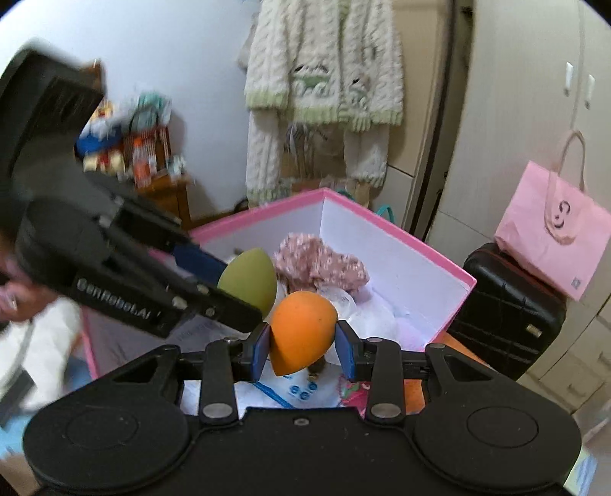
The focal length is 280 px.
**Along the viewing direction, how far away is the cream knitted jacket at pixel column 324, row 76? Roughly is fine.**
72 cm

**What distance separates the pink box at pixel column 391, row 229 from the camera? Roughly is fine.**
28 cm

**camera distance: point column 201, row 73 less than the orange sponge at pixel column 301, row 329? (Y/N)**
N

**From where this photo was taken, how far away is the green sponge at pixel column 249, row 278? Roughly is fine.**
18 cm

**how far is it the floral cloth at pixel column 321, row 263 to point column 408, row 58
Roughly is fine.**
102 cm

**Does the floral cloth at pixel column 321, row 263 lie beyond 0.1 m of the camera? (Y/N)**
Y

